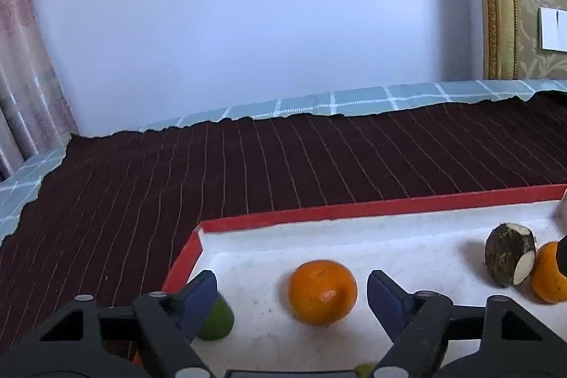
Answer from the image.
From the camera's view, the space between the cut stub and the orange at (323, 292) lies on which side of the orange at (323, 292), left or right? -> right
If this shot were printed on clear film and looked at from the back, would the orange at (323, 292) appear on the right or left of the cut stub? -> right
